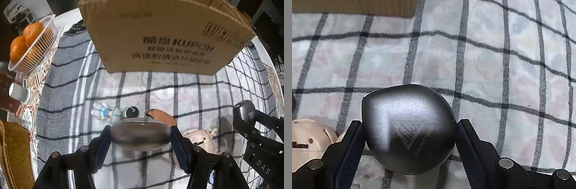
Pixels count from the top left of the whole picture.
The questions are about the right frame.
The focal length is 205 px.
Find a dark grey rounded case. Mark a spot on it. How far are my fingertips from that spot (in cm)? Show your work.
Where the fingertips would meet: pixel (411, 128), depth ≈ 12.9 cm
Dark grey rounded case: pixel (410, 129), depth ≈ 10.0 cm
Forward = object depth - fingertip depth = 10.0 - 12.9 = -2.9 cm
Right of the fingertips ≈ -0.1 cm
Down from the fingertips ≈ -0.8 cm
Straight-line distance = √(forward² + right² + down²) = √((-2.9)² + (-0.1)² + (-0.8)²) = 3.0 cm
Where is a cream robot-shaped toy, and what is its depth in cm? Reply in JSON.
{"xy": [300, 142], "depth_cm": 13.6}
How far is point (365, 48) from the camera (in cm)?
19.3
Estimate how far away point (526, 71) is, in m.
0.195
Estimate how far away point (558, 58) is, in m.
0.201
